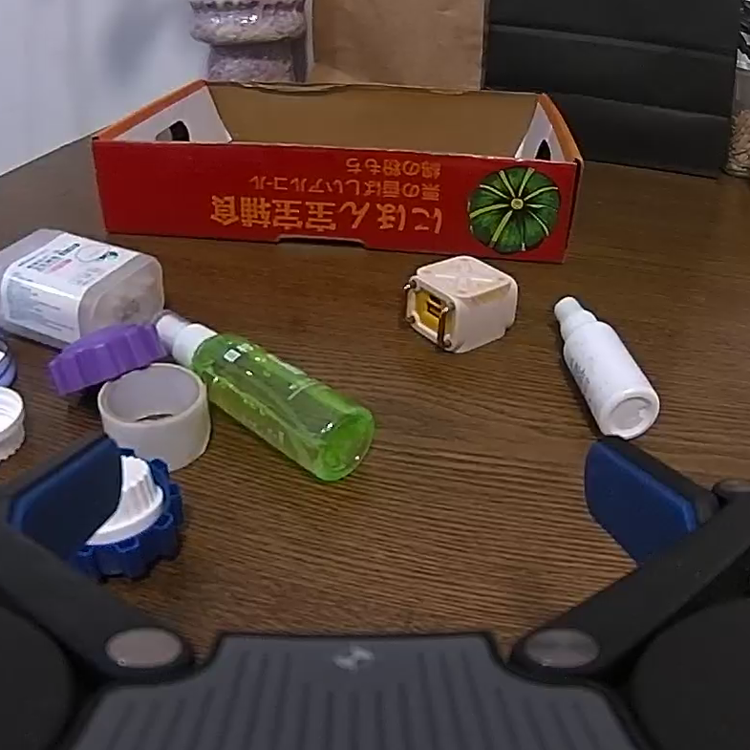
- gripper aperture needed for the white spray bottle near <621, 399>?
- 2.7 cm
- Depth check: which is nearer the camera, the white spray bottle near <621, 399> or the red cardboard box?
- the white spray bottle
